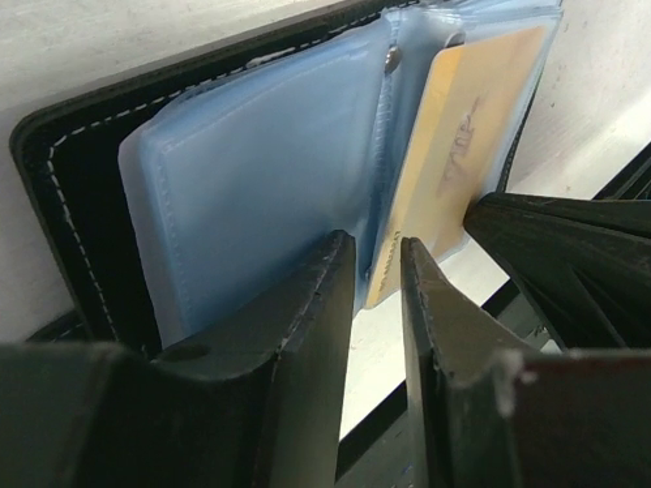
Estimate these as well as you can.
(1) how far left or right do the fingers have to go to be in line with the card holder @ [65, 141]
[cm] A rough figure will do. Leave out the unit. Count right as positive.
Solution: -4
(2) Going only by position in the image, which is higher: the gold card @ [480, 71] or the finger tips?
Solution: the gold card @ [480, 71]
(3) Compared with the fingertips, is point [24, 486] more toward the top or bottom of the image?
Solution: bottom
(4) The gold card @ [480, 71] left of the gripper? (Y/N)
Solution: N
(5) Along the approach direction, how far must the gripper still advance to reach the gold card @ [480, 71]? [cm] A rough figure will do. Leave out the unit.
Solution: 4
